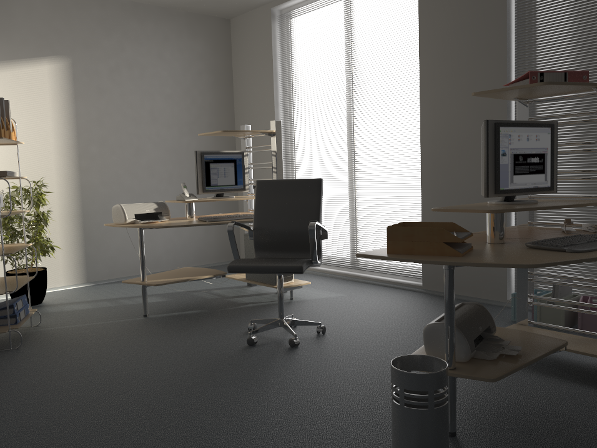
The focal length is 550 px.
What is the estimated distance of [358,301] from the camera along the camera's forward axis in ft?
15.2

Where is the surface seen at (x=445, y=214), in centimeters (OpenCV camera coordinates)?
(124, -8, 467)

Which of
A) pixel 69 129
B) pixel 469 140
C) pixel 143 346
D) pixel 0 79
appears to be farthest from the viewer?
pixel 69 129

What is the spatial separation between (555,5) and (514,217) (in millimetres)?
1535

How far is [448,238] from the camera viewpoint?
2207mm

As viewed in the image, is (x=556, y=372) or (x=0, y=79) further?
(x=0, y=79)

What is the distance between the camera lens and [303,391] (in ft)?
9.06

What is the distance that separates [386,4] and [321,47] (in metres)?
0.90

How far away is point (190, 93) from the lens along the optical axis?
6.45 meters

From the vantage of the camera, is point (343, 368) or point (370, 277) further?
point (370, 277)

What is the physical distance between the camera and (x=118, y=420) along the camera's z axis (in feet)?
8.21

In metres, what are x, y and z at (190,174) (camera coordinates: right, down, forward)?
(-1.27, -0.58, 6.50)

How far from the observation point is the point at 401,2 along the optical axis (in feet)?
16.1

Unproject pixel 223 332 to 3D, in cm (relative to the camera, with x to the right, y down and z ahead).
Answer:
(-52, 76, 385)

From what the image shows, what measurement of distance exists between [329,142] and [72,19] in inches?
113

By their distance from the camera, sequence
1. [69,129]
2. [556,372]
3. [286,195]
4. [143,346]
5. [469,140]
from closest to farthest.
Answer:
[556,372]
[143,346]
[286,195]
[469,140]
[69,129]

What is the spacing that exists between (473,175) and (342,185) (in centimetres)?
154

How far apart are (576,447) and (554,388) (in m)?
0.59

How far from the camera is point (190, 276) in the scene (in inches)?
177

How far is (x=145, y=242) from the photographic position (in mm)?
6170

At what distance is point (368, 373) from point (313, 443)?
815 millimetres

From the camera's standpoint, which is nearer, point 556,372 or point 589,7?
point 556,372

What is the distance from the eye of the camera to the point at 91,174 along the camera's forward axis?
5.75 meters
